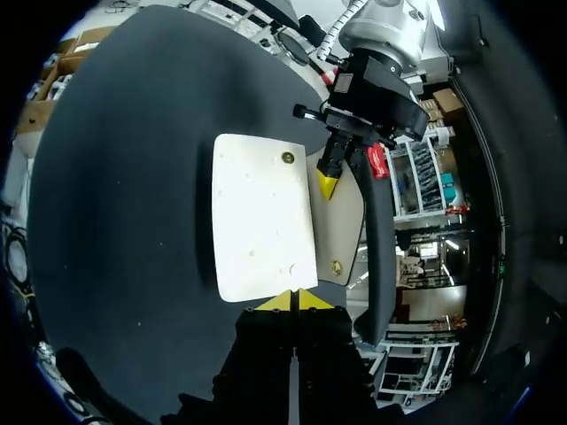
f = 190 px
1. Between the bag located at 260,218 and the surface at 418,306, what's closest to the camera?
The bag located at 260,218.
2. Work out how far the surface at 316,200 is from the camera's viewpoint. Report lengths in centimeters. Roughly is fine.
26 cm.
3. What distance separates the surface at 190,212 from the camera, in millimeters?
213 mm.
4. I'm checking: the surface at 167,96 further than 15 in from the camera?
No.
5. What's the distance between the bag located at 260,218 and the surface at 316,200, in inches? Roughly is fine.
3 in.
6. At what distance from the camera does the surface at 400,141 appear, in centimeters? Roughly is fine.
235 cm.
